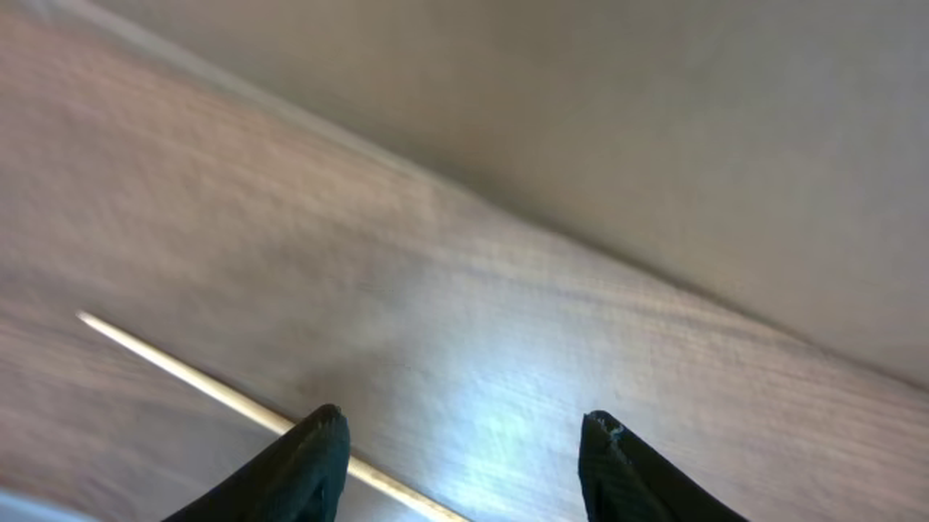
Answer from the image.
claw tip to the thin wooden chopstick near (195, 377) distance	20 centimeters.
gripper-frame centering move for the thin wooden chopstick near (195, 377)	14 centimeters left; 9 centimeters down.
